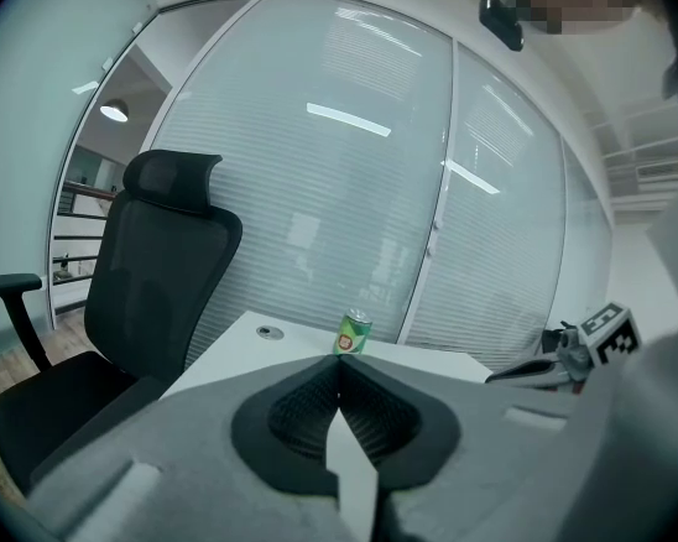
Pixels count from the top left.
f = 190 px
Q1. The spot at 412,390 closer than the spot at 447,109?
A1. Yep

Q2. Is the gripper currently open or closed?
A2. The gripper appears to be closed.

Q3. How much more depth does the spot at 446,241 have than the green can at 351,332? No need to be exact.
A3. About 0.24 m

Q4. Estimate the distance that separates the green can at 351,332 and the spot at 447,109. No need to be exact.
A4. About 0.92 m

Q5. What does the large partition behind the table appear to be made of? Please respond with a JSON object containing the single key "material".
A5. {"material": "glass"}

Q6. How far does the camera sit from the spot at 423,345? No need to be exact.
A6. About 0.66 m

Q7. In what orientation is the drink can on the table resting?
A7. Standing upright

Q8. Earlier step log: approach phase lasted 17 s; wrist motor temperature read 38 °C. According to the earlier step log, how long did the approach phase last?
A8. The approach phase lasted 17 s.

